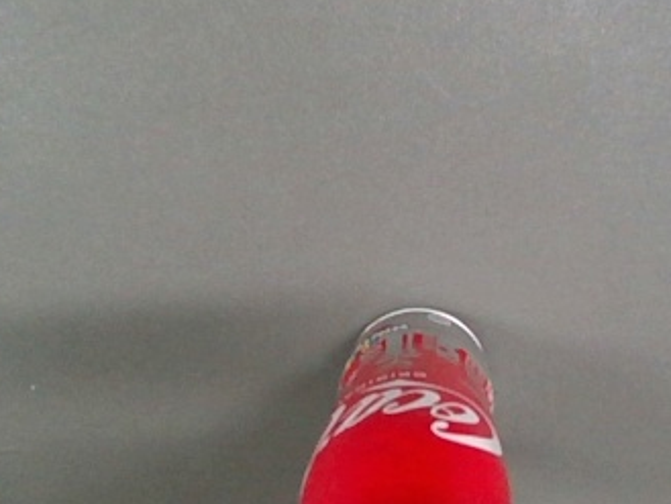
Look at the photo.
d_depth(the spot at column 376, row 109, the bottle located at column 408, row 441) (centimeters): 10.5
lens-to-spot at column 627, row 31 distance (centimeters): 26.3
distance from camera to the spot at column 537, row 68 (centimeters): 26.7
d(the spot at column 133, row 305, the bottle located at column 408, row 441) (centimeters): 14.9
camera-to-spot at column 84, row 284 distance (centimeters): 28.9
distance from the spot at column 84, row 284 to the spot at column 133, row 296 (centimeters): 1.7
